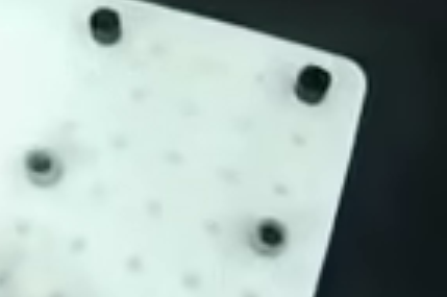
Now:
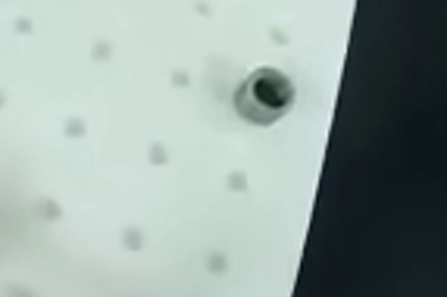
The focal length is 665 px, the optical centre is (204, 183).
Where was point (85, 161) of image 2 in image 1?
[140, 285]
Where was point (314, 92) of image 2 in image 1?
[310, 228]
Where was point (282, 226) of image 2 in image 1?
out of view
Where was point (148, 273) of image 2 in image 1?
out of view
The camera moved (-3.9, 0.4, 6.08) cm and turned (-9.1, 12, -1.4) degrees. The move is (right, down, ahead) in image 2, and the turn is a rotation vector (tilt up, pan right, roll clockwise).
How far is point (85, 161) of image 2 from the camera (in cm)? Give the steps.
In image 1: (140, 285)
Lens distortion: small
Without the rotation = (140, 285) rotated by (9.1, -12, 1.4) degrees = (-6, 177)
Disparity in x = -6 - 85 = -91 px
Pixels from centre = -6 - 204 = -210 px
Depth = (focal length × move right - pixels from centre × move ahead) / disparity = (665 × (-3.9) - (-210) × 6.08) / (-91) = (-2593.5 - (-1276.8)) / (-91) = -1316.7 / (-91) = 14.5 cm
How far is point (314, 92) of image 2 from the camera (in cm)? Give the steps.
In image 1: (310, 228)
Lens distortion: small
Without the rotation = (310, 228) rotated by (9.1, -12, 1.4) degrees = (170, 123)
Disparity in x = 170 - 314 = -144 px
Pixels from centre = 170 - 204 = -34 px
Depth = (focal length × move right - pixels from centre × move ahead) / disparity = (665 × (-3.9) - (-34) × 6.08) / (-144) = (-2593.5 - (-206.72)) / (-144) = -2386.78 / (-144) = 16.6 cm
